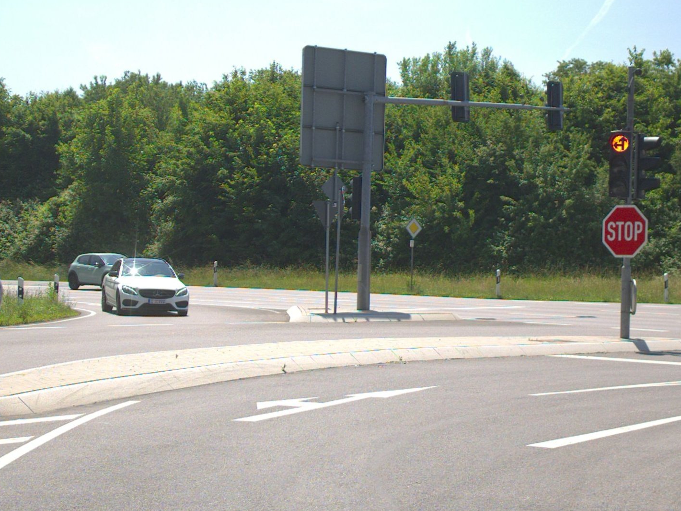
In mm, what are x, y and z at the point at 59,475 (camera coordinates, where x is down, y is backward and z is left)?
(1426, -10675, 1836)

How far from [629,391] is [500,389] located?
4.63 feet

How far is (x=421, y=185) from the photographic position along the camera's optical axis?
3102 inches

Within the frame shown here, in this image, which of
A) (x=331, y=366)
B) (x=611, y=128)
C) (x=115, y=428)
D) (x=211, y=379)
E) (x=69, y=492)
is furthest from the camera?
(x=611, y=128)

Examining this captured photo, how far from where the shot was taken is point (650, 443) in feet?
42.8

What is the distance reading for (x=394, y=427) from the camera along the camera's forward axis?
1392 cm

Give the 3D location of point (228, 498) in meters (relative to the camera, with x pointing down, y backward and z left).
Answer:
(1.46, -9.92, 0.68)

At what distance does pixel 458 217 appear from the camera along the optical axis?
7513cm

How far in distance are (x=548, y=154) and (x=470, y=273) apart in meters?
6.78

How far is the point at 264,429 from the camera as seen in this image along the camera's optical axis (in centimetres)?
1360

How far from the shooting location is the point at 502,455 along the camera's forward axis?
1208cm

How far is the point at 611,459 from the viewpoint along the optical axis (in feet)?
39.1

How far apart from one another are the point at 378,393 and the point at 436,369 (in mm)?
4263

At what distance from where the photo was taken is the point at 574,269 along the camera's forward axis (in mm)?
72582

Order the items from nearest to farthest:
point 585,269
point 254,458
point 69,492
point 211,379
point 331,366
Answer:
point 69,492
point 254,458
point 211,379
point 331,366
point 585,269

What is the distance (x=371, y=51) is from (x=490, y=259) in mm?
33513

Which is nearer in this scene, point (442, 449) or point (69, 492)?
point (69, 492)

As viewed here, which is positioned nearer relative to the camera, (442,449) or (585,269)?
(442,449)

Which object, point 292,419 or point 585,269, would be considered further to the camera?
point 585,269

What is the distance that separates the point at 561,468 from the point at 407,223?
65.4 m

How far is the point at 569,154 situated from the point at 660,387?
5877 cm

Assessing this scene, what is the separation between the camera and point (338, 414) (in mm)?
15183

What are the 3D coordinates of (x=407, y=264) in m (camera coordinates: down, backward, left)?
(0.41, -76.52, -3.11)
